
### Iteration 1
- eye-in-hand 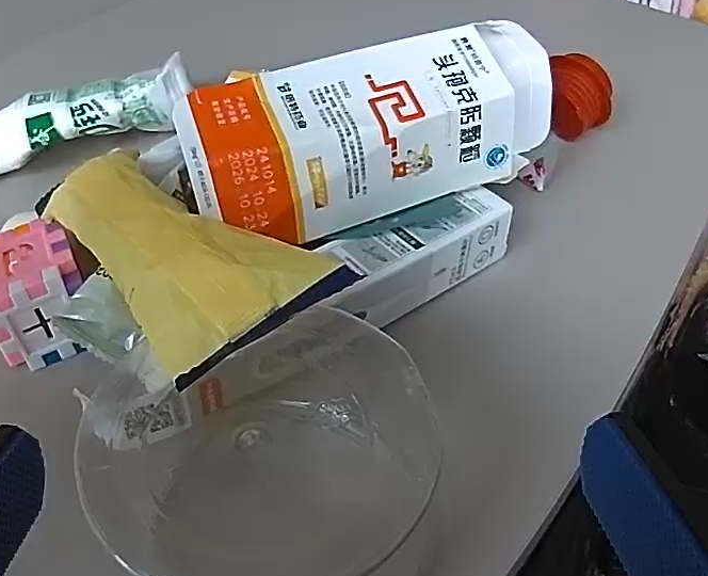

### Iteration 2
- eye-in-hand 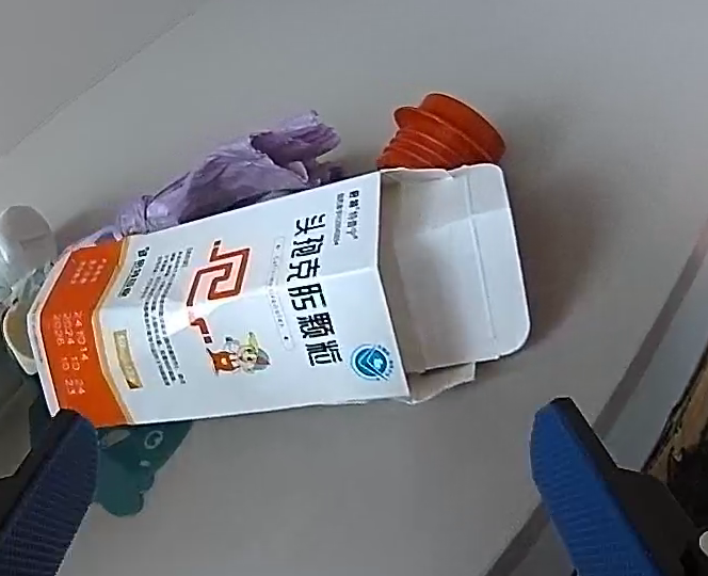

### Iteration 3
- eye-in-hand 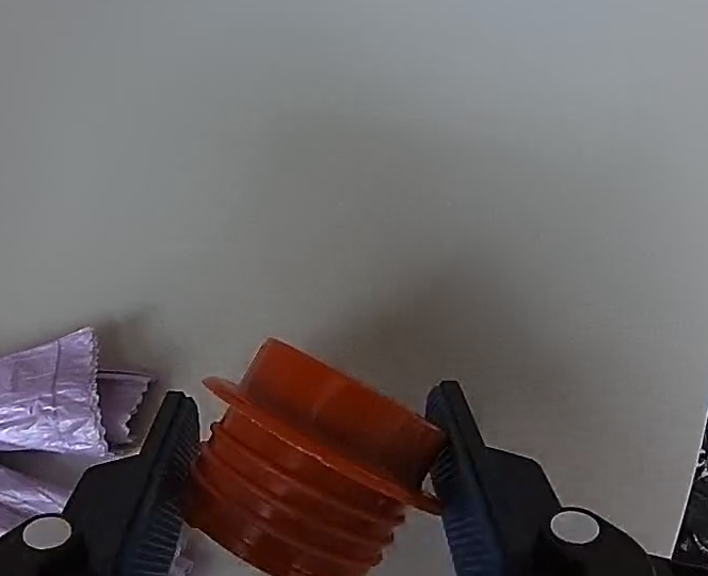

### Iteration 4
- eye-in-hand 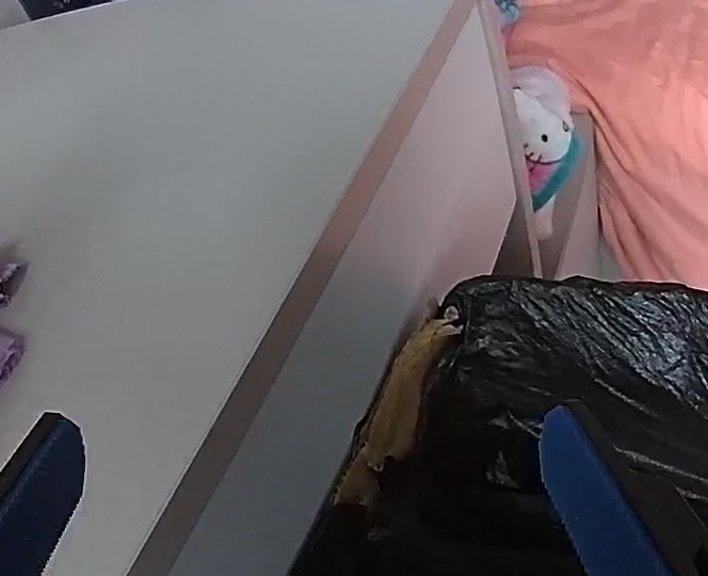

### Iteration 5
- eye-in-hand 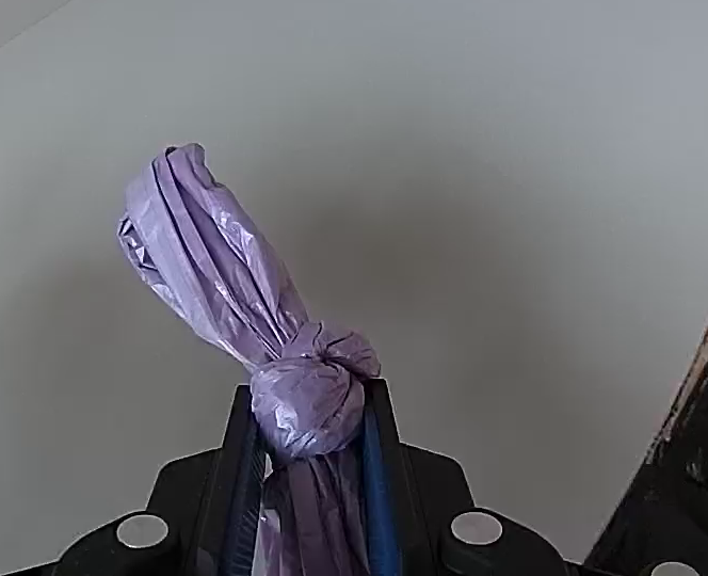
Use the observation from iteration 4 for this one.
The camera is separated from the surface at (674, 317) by 10 inches.
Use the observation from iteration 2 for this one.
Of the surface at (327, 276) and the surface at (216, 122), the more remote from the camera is the surface at (216, 122).
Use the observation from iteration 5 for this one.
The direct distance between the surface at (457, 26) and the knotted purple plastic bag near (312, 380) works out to 11 inches.
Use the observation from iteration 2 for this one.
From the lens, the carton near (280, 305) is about 7 inches away.
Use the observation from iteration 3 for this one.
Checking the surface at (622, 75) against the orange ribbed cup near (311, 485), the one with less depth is the orange ribbed cup near (311, 485).
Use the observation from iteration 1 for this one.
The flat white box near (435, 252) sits 9 inches from the camera.
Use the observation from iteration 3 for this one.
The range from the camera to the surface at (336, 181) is 8 inches.
